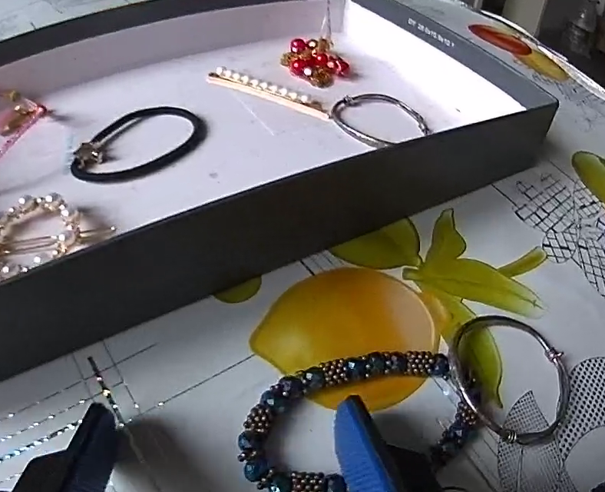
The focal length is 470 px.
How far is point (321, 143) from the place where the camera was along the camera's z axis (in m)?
0.209

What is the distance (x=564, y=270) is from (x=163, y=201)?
16.7 cm

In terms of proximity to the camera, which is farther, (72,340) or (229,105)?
(229,105)

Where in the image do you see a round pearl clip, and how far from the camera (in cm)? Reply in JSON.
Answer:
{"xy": [31, 241], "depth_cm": 15.1}

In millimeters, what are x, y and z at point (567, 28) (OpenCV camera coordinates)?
(2041, -1654, 2884)

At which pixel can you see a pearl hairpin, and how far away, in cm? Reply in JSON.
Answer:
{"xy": [266, 87], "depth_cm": 23.1}

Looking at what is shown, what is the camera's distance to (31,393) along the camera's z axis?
0.117m

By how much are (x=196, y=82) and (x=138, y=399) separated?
17.3 centimetres

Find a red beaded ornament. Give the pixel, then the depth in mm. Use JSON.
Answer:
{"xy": [315, 64], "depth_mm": 251}

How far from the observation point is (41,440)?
10.8cm

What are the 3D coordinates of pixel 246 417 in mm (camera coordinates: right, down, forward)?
(-15, 47, 123)

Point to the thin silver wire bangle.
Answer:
[519, 387]

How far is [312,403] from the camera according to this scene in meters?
0.129

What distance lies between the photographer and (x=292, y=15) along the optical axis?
0.280 m

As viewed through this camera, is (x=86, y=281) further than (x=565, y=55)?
No

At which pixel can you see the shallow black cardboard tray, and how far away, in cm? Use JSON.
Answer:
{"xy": [150, 279], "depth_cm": 12.6}

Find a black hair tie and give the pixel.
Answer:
(143, 144)

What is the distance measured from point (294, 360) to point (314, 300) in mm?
23

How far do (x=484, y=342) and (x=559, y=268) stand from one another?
0.062m

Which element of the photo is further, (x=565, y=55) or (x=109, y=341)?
(x=565, y=55)

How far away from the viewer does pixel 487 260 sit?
0.178 m

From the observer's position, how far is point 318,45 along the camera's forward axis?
0.258 m

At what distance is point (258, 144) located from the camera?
7.98 inches
